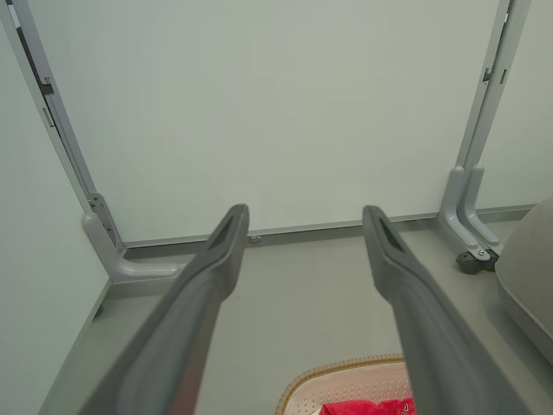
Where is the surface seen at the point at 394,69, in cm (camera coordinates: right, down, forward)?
(27.2, -31.7, 61.9)

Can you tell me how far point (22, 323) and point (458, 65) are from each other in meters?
0.98

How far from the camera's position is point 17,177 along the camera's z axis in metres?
0.45

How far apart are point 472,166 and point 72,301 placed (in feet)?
3.34

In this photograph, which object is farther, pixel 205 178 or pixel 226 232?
pixel 205 178

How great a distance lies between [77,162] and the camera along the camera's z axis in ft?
2.14

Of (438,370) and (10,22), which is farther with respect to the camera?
(10,22)

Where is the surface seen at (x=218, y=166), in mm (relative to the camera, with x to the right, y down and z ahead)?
(-141, -102, 708)

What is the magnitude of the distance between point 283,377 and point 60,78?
29.24 inches

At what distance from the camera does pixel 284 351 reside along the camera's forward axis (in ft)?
1.98

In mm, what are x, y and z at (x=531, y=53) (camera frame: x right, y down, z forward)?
(627, -378, 616)

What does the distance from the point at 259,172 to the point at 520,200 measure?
856mm

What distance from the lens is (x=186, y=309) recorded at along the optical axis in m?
0.07

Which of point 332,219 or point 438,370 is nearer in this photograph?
point 438,370

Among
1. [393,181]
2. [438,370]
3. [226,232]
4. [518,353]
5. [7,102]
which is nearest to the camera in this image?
[438,370]

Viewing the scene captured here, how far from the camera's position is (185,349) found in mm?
64

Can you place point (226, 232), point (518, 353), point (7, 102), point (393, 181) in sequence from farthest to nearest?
point (393, 181)
point (518, 353)
point (7, 102)
point (226, 232)

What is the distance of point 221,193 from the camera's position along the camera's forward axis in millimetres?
748

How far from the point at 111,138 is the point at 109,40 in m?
0.20

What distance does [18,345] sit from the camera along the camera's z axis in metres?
0.43

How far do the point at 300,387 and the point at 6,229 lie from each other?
48.3 centimetres

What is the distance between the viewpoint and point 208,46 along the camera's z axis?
56.8cm

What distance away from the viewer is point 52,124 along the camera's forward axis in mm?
522
